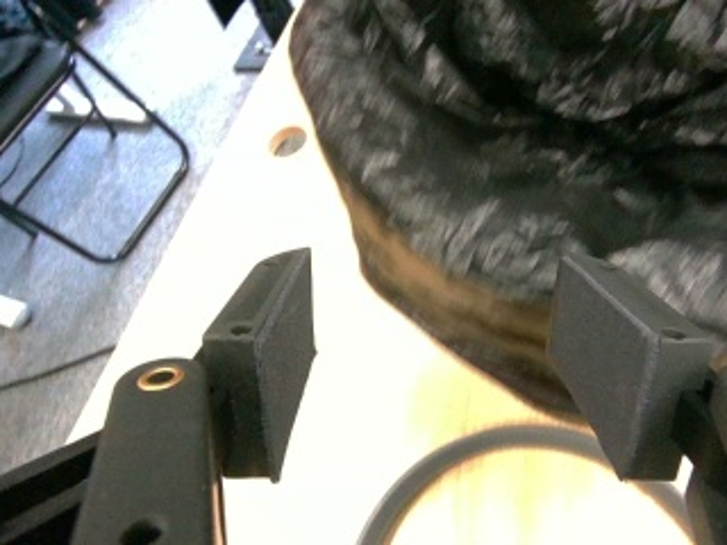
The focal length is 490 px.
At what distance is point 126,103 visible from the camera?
173.1 centimetres

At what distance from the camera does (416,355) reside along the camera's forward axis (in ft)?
1.323

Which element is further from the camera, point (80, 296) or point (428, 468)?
point (80, 296)

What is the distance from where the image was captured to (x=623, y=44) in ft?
0.639

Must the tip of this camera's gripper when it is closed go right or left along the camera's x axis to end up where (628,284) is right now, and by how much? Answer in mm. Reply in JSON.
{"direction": "right", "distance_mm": 34}

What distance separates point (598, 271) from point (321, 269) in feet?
1.267

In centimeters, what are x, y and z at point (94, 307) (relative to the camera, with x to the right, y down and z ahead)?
(-73.5, 9.6, 138.5)

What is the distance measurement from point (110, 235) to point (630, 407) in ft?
5.358

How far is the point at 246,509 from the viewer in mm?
389

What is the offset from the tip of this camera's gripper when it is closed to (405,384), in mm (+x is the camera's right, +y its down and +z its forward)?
(19, 83, 282)

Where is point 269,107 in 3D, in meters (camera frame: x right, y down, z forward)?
(-0.113, -0.199, 0.601)

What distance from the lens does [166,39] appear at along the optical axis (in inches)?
75.04

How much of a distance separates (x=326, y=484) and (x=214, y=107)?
1.494 m

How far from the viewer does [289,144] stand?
0.563 metres

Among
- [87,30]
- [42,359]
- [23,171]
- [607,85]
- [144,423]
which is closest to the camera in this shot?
[144,423]

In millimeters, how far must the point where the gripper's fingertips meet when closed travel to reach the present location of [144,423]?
67

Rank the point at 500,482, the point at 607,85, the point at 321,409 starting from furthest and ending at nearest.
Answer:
the point at 321,409 > the point at 500,482 > the point at 607,85

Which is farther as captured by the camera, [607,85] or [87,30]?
[87,30]

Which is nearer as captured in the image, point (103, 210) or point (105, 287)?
point (105, 287)

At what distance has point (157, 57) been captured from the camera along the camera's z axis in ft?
6.127

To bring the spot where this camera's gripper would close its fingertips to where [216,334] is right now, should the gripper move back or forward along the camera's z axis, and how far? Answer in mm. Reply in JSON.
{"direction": "back", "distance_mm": 37}

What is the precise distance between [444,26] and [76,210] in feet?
5.475

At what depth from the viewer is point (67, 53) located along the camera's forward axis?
1.210 metres

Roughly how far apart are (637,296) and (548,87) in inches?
6.39

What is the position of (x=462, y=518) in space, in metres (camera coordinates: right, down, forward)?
(0.069, 0.172, 0.339)

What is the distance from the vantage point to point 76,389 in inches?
50.27

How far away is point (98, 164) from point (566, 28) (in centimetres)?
177.6
